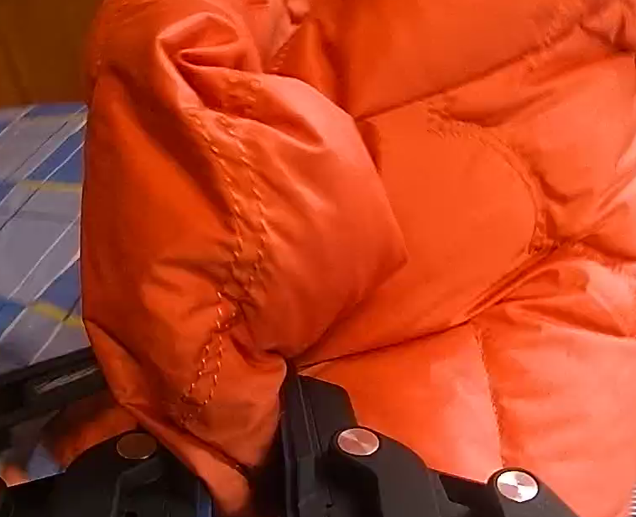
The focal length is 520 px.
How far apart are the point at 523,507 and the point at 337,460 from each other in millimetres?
30

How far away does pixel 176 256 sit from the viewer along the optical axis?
7.5 centimetres

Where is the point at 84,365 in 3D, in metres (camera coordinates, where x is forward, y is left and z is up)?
(0.198, 0.096, -0.046)

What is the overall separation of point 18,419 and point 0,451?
0.074ft

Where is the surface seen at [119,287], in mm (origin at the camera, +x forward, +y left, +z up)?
(77, 31, -5)

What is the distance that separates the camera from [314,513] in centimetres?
7.0

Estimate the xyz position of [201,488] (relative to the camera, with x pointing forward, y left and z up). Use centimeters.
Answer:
(7.6, 1.8, -3.7)

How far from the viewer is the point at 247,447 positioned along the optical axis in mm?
81

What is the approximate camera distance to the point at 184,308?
0.075m

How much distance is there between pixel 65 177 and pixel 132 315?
0.522 meters

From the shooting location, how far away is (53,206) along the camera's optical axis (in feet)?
1.581

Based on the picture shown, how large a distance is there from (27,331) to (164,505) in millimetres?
349

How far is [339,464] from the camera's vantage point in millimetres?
77

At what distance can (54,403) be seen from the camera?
7.28 inches

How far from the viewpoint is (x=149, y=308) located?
0.244 feet

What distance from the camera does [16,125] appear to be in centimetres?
66.9
